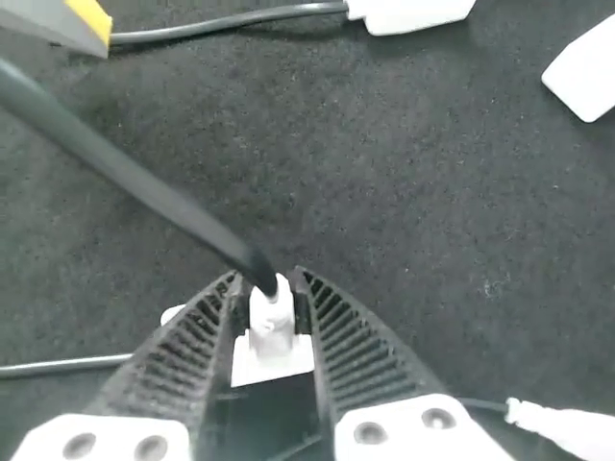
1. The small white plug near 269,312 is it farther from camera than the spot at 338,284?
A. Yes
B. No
B.
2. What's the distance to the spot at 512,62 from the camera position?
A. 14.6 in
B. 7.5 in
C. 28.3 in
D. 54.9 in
B.
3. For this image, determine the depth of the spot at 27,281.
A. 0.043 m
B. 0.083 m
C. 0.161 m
C.
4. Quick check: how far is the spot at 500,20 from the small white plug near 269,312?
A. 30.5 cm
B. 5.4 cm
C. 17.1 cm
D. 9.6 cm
C.
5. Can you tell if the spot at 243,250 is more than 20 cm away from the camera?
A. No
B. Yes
A.
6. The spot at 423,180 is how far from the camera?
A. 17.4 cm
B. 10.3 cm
A.
